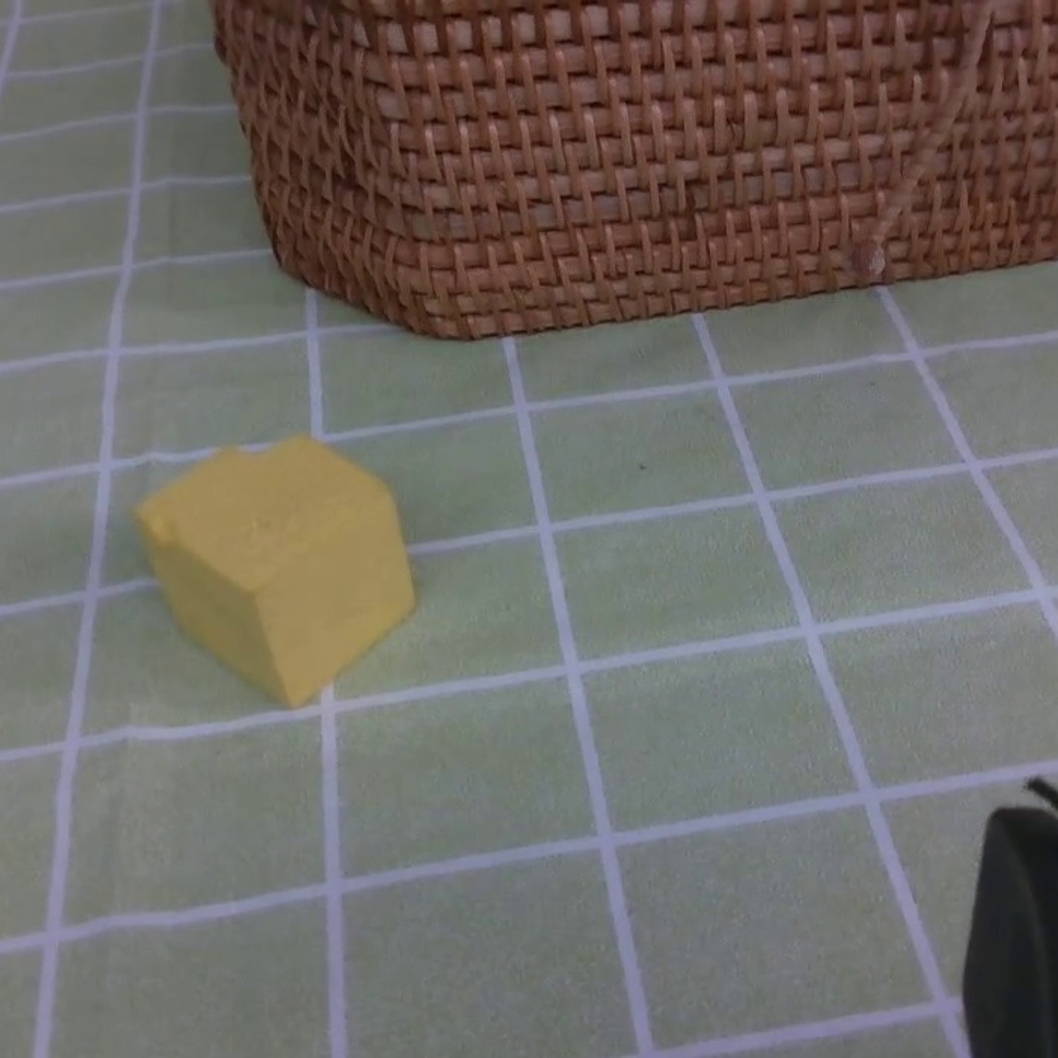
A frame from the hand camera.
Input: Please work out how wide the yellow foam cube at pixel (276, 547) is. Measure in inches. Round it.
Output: Around 2 inches
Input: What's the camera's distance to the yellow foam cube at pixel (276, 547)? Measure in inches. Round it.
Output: Around 10 inches
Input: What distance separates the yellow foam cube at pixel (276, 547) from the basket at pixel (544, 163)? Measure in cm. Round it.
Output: Around 12 centimeters
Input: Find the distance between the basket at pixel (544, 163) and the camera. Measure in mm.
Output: Around 308 millimeters
